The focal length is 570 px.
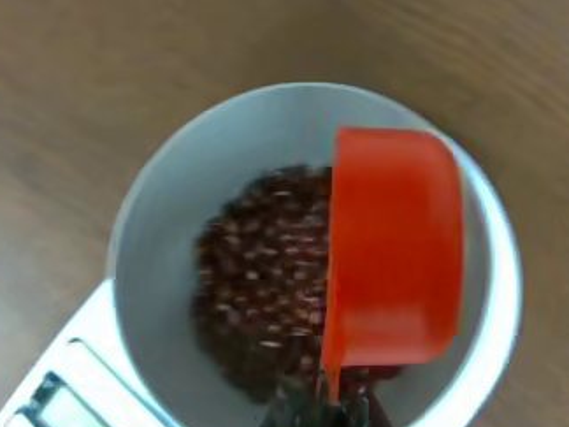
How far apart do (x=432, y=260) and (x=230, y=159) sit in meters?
0.127

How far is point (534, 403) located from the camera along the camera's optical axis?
0.755 feet

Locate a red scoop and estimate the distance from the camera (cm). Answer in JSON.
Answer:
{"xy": [394, 245], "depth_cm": 9.9}

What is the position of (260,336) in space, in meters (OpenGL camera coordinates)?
(-0.008, -0.045, -0.210)

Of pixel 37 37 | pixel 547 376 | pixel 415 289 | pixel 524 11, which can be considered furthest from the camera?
pixel 37 37

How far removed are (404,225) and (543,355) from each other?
17.2cm

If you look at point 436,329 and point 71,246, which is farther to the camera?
point 71,246

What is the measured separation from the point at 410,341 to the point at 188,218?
0.128 meters

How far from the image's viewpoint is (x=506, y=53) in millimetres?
273

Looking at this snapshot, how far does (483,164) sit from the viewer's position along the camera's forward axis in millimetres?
260

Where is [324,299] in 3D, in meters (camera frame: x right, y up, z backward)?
(0.014, -0.030, -0.201)

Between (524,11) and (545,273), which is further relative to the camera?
(524,11)

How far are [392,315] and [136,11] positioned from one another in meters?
0.275

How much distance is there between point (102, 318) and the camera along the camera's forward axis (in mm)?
252

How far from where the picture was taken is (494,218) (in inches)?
8.44

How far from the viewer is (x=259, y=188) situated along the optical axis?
8.96 inches

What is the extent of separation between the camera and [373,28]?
11.40 inches

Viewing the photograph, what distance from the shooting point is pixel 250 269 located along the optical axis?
21.7 centimetres
